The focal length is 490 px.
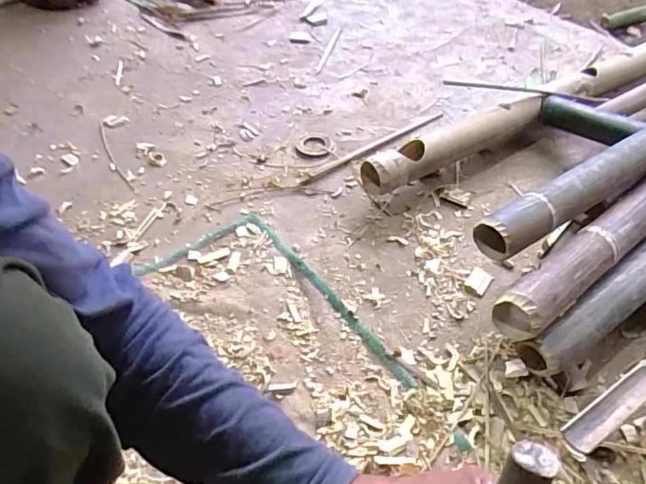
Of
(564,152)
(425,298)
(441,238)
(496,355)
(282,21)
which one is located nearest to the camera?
(496,355)

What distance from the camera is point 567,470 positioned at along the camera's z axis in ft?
1.758

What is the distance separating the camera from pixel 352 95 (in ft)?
3.363

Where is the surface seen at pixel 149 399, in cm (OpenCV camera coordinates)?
(-11.1, 10.2, 32.4)

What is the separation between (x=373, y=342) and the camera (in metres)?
0.647

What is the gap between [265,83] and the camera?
103.7 centimetres

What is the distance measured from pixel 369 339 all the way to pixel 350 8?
0.929 metres

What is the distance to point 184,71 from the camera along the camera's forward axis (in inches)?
42.21

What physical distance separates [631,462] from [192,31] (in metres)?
1.160

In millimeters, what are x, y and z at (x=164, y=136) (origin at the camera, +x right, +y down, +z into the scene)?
(-288, -195, 920)

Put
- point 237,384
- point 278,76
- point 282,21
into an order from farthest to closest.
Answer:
point 282,21
point 278,76
point 237,384

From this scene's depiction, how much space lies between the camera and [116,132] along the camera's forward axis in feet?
3.030

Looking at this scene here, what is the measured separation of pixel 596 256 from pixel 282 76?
2.433 ft

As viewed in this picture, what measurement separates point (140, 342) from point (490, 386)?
447mm

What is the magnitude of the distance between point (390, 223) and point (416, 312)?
171 millimetres

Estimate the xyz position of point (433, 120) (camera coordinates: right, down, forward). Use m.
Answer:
(0.226, -0.245, 0.961)

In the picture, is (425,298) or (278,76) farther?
(278,76)

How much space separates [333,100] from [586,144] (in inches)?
20.12

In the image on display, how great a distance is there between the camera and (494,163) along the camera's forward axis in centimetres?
92.0

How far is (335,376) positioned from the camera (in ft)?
2.039

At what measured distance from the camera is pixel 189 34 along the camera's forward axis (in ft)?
3.716

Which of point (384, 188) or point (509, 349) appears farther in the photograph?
point (384, 188)

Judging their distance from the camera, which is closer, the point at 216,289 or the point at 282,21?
the point at 216,289
